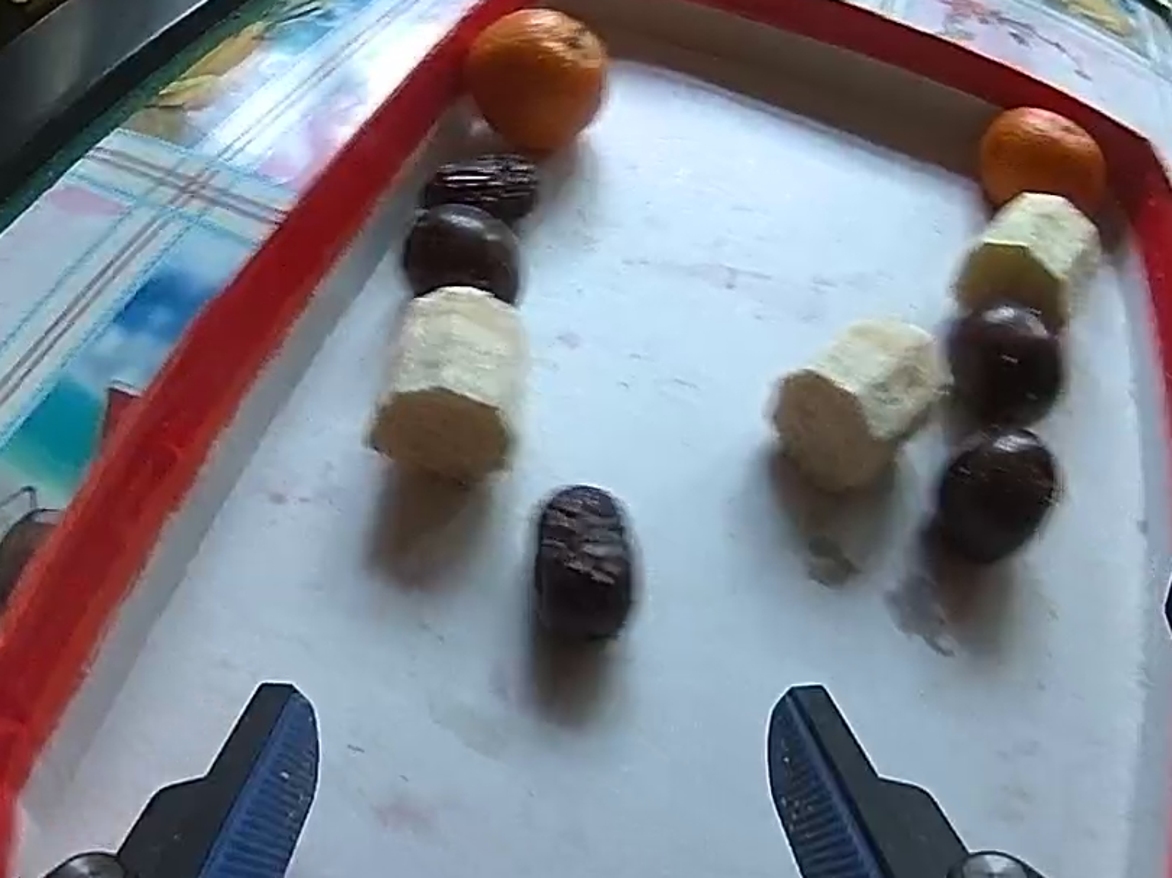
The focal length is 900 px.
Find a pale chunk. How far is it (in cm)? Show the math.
Position in the image: (460, 355)
Edge pixels: (431, 473), (483, 290)
Span in the image = √((483 - 431)² + (473 - 290)²) = 190 px
Physical span ≈ 3.4 cm
Distance = focal length · physical span / span in the image = 900 · 3.4 / 190 = 16.1 cm
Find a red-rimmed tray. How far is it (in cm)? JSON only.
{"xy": [782, 145], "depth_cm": 23.1}
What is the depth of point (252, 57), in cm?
24.2
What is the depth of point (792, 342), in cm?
19.2
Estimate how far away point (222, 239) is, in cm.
20.1
